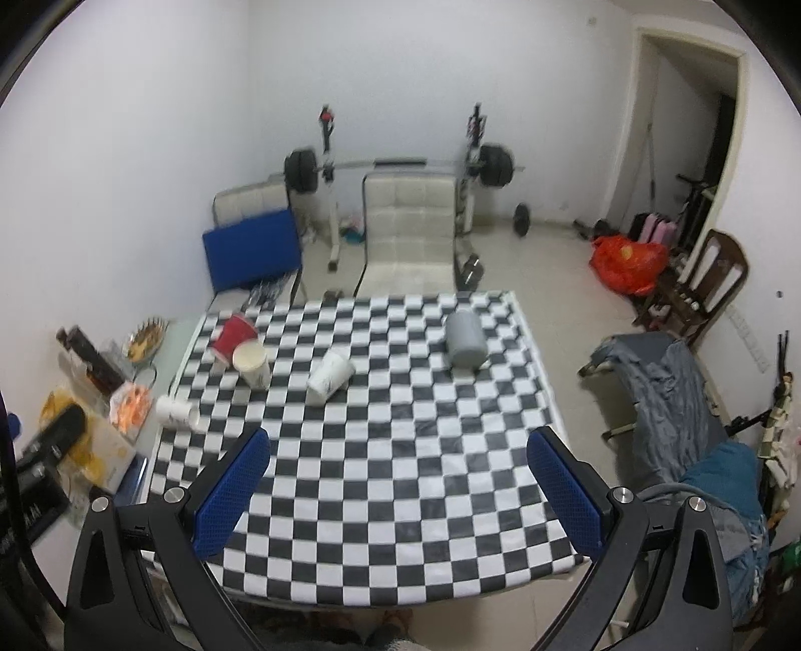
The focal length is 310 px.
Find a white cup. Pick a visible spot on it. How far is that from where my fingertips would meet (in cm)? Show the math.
Where the fingertips would meet: at (400, 425), depth ≈ 12.9 cm
White cup: at (330, 376), depth ≈ 58.6 cm
Forward = object depth − fingertip depth = 58.6 − 12.9 = 45.7 cm
Right of the fingertips ≈ -13.2 cm
Down from the fingertips ≈ 3.3 cm
Straight-line distance = √(forward² + right² + down²) = √(45.7² + (-13.2)² + 3.3²) = 47.7 cm
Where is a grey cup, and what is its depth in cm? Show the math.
Pixel: (464, 341)
Opposite edges: (463, 308), (469, 369)
Apparent span = √((469 − 463)² + (369 − 308)²) = 61 px
Actual span ≈ 13.3 cm
Depth = focal length × actual span ÷ apparent span = 310 × 13.3 ÷ 61 = 67.6 cm
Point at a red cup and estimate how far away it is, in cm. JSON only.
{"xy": [232, 334], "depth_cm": 64.6}
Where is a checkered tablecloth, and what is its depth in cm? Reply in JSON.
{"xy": [380, 450], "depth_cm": 54.3}
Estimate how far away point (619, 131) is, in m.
1.763
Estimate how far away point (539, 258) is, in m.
2.232
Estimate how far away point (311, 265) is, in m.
2.162
